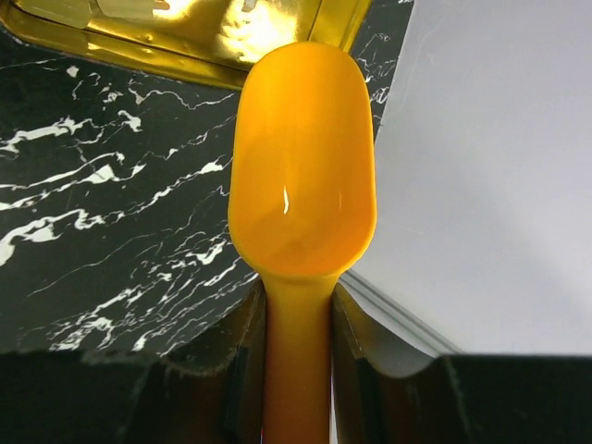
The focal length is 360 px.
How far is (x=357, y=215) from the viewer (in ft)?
0.383

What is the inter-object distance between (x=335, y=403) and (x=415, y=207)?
581 mm

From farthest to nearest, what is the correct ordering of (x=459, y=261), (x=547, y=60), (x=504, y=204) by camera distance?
1. (x=459, y=261)
2. (x=504, y=204)
3. (x=547, y=60)

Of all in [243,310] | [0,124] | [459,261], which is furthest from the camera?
[459,261]

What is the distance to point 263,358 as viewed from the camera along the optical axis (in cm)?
11.5

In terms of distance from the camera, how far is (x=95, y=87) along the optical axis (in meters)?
0.232

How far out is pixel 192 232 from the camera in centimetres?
37.0

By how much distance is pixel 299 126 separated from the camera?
0.119m

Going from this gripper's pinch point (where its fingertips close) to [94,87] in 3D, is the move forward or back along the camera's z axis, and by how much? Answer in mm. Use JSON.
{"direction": "forward", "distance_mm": 82}

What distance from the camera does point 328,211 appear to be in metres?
0.116

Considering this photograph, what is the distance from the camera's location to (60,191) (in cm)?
25.1

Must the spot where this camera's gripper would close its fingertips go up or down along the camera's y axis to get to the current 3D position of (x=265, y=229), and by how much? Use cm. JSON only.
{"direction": "up", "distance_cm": 1.8}

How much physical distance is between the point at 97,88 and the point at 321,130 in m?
0.189

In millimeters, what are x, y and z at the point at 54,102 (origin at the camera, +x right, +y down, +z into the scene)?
(-151, -76, 220)

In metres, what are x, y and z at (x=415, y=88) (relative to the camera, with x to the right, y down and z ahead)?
(0.176, -0.209, 0.546)

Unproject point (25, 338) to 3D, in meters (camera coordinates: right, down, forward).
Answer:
(-0.227, 0.093, 0.296)

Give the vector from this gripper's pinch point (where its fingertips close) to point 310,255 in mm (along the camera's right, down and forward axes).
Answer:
(5, -10, -35)

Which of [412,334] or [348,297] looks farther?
[348,297]

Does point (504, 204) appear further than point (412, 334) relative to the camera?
Yes

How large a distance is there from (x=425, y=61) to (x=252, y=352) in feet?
1.768

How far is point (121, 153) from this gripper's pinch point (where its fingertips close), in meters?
0.192

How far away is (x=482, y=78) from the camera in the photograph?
47.7 cm

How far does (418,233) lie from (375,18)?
37.8cm

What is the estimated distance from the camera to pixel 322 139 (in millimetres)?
118

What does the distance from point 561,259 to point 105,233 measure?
0.583 m

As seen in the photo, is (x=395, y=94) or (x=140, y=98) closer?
(x=140, y=98)

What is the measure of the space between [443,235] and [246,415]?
0.614 meters
